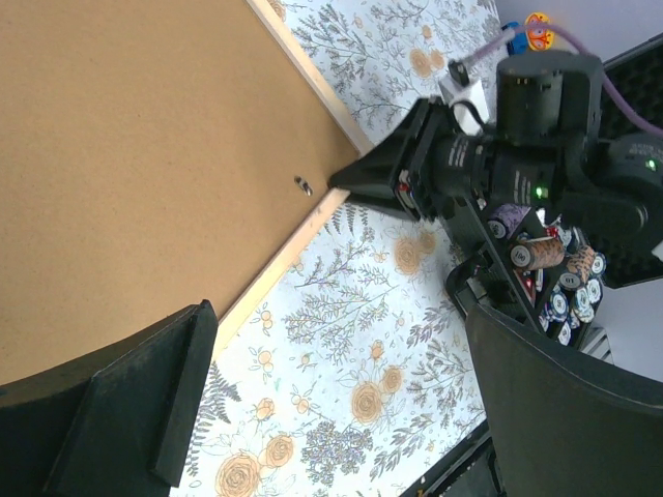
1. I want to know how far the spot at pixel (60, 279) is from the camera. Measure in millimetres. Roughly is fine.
310 mm
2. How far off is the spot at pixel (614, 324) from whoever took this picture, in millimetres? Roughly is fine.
797 mm
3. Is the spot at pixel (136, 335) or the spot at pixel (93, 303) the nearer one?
the spot at pixel (136, 335)
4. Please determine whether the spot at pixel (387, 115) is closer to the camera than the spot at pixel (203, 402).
no
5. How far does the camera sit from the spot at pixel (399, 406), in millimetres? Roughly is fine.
480 mm
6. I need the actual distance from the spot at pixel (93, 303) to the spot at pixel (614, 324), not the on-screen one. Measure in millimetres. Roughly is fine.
847 mm
